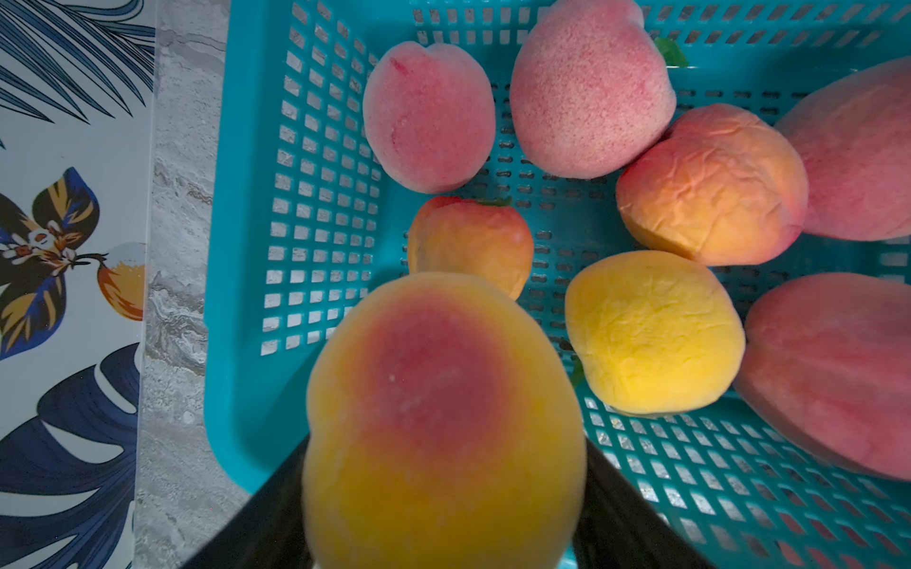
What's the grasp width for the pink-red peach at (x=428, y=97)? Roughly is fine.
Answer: 69 mm
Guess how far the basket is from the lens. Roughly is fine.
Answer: 176 mm
